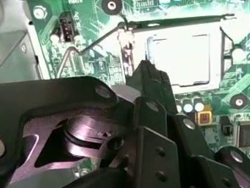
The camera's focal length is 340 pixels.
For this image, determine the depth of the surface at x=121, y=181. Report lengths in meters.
0.085 m
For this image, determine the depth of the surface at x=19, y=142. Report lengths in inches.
3.0 in
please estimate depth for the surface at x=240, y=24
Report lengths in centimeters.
19.9 cm
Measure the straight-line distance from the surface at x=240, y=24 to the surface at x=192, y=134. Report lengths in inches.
4.1 in
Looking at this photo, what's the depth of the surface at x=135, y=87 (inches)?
5.8 in
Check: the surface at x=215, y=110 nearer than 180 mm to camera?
nope
